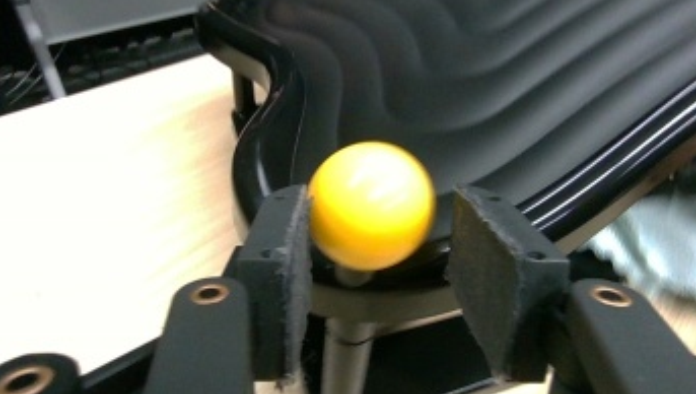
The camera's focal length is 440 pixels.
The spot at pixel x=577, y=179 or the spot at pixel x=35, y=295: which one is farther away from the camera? the spot at pixel x=35, y=295
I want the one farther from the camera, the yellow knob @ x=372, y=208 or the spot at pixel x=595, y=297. the yellow knob @ x=372, y=208
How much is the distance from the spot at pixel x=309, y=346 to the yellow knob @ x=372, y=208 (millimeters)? 144 millimeters
